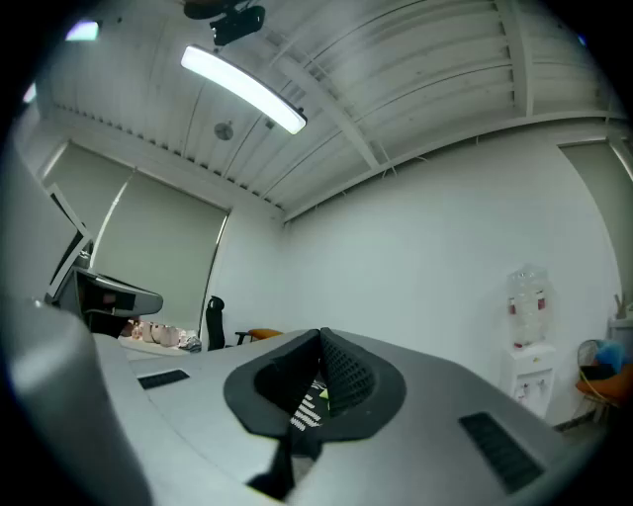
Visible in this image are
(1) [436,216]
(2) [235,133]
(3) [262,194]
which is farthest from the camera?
(3) [262,194]

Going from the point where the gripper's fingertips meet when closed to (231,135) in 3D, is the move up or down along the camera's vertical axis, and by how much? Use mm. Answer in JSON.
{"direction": "up", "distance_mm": 1149}

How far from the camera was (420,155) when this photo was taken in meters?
1.369

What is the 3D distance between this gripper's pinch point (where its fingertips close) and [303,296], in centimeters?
199.2

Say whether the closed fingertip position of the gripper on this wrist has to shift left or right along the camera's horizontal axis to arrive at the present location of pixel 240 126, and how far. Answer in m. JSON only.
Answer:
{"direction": "left", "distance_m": 0.892}

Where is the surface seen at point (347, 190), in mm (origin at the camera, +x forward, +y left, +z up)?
(2066, -376, 934)

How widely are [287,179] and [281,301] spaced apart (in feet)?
6.233

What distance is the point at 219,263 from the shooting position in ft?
6.235

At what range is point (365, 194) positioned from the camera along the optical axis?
1.816m

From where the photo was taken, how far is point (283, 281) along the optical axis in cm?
242.9

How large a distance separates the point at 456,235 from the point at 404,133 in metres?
1.210

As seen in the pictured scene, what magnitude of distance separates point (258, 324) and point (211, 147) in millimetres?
2634

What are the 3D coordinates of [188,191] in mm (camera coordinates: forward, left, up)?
(1709, 1989, 947)

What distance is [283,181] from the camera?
2113 millimetres

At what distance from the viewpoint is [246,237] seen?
2.258 m

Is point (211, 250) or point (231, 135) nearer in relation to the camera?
point (231, 135)

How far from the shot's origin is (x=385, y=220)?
1524 mm

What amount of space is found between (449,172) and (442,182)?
148 millimetres

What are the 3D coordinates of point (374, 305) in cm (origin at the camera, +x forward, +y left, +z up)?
(133.9, -49.7, -48.6)

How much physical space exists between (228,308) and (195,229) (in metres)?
1.275

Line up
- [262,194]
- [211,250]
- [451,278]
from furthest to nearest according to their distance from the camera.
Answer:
1. [262,194]
2. [211,250]
3. [451,278]

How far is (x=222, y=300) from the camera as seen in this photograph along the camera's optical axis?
1635mm

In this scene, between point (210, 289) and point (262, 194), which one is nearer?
point (210, 289)

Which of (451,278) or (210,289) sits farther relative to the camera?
(210,289)

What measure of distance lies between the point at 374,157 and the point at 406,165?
434 millimetres

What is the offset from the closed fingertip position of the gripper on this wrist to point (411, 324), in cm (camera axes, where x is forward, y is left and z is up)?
(96.0, -75.0, -52.6)

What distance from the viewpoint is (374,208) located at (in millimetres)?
1664
